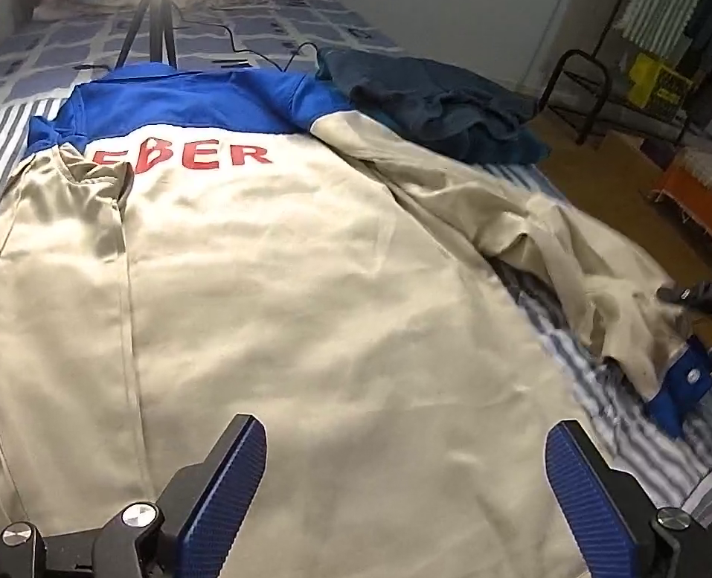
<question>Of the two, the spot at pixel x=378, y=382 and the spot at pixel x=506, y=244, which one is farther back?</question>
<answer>the spot at pixel x=506, y=244</answer>
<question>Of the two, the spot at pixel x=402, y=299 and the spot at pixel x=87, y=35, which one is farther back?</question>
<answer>the spot at pixel x=87, y=35</answer>
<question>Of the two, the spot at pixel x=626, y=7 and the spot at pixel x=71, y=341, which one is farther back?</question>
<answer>the spot at pixel x=626, y=7</answer>
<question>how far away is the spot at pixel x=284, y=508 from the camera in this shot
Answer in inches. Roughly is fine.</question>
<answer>9 in</answer>
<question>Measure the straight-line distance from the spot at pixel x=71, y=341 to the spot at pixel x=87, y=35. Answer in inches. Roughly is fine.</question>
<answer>34 in</answer>
